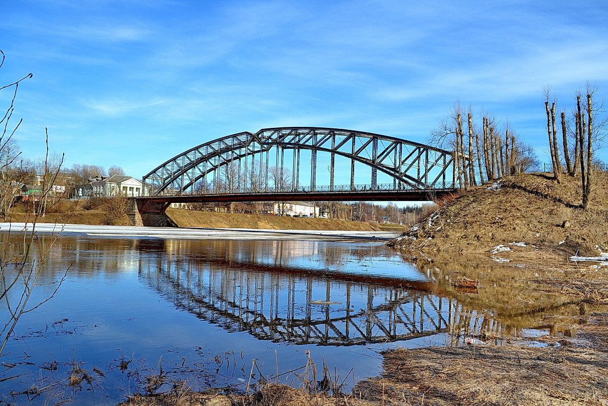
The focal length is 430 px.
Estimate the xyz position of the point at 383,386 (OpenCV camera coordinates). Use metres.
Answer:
(1.03, 2.38, 5.64)

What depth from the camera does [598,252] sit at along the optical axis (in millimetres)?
27547

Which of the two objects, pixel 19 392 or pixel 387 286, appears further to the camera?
pixel 387 286

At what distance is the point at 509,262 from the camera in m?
25.7

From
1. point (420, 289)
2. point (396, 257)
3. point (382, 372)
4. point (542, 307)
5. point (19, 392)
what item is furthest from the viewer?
point (396, 257)

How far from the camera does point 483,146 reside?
157 ft

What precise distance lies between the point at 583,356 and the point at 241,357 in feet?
18.3

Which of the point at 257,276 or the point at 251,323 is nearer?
the point at 251,323

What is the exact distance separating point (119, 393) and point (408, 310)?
7.55 m

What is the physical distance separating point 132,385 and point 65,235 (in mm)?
39427

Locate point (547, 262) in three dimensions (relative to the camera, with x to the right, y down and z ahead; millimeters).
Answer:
(14347, 3479, 25594)

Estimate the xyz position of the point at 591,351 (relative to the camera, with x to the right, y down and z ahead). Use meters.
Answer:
(4.86, 2.52, 7.36)

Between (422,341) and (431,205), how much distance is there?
38113 millimetres

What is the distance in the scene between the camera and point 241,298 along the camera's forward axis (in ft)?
39.0

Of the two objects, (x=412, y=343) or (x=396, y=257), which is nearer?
(x=412, y=343)

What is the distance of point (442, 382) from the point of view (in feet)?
19.2

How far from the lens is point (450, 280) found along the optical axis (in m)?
16.8

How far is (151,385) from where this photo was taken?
5.63 m

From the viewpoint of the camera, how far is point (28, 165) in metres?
5.81

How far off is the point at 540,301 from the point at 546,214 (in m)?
22.3

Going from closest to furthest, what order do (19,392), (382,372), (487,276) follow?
1. (19,392)
2. (382,372)
3. (487,276)

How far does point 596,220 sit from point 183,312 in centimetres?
3087

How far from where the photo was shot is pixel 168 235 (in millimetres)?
51812
